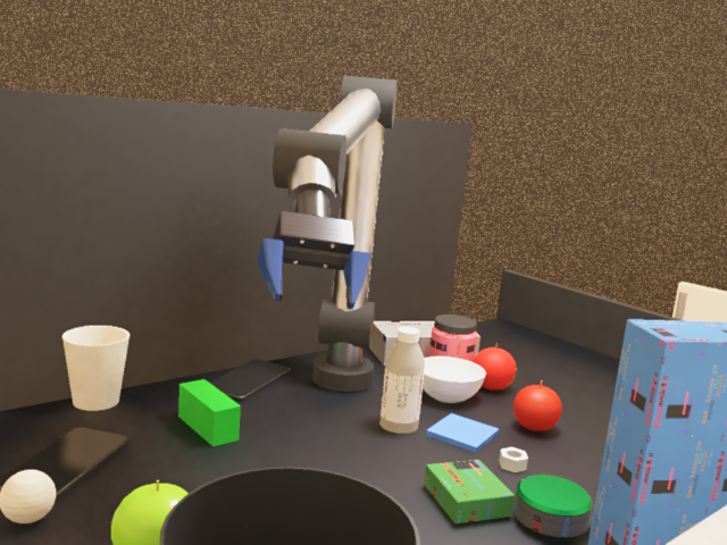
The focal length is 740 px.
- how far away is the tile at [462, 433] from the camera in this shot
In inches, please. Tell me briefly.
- I'd say 40.4 in.
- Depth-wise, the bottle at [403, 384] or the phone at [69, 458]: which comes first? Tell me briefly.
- The phone is closer to the camera.
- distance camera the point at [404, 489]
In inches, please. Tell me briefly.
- About 34.6 in.
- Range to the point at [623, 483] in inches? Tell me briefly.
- I'd say 23.2 in.
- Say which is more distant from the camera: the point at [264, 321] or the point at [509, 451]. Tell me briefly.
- Probably the point at [264, 321].
